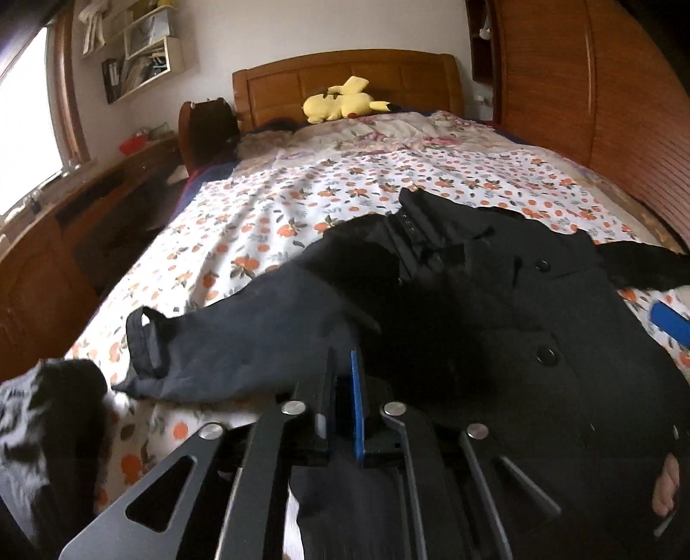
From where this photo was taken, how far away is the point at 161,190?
roughly 114.1 centimetres
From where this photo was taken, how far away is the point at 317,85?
roughly 128.1 centimetres
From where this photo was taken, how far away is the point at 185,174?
roughly 115.2 centimetres
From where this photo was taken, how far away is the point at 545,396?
roughly 17.8 centimetres
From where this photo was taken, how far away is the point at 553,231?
roughly 38.4 centimetres
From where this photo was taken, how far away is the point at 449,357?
roughly 23.4 centimetres
